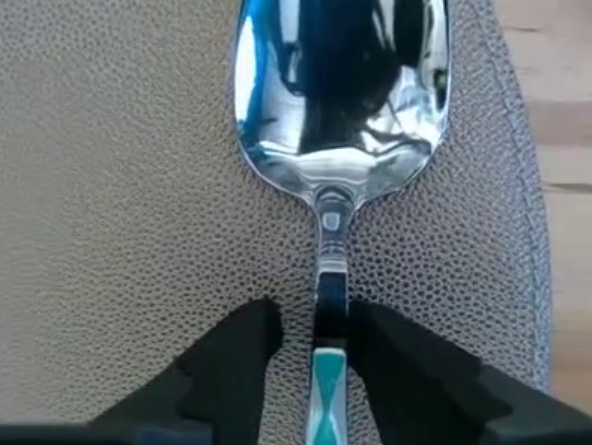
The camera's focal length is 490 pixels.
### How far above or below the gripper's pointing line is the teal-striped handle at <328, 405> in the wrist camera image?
1.0 cm down

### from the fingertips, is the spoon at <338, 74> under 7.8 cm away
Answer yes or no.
yes

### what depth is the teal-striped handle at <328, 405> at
9.8 cm

